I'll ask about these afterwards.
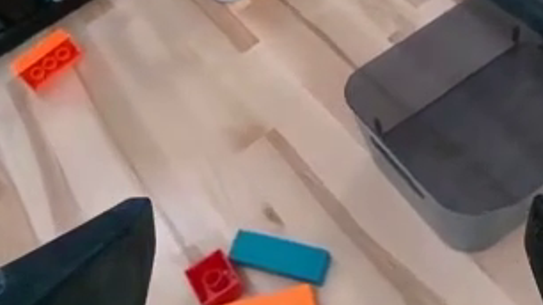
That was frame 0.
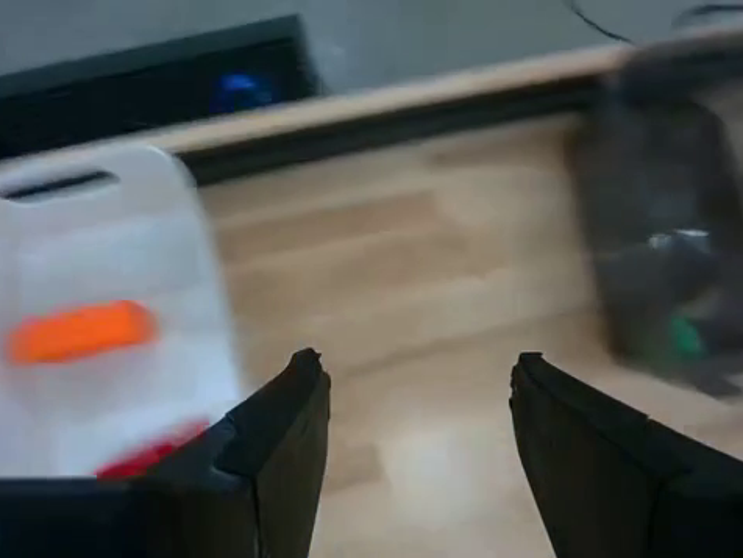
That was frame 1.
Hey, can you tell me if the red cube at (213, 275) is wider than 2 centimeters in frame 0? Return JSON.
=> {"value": true}
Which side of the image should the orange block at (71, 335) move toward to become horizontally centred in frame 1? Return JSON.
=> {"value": "right"}
